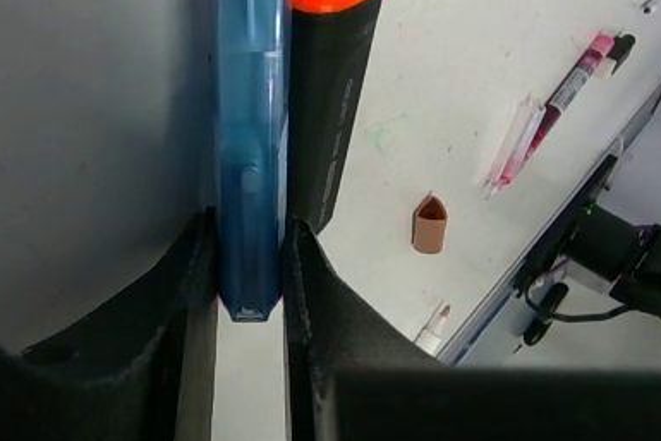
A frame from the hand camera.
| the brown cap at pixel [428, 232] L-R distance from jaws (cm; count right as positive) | +6.6 |
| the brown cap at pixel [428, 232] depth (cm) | 28.2 |
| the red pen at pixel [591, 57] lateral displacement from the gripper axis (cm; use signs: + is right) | +17.6 |
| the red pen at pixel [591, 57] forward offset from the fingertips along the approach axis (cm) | 20.0 |
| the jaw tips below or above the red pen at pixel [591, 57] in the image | below |
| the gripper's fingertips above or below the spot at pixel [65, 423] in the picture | above |
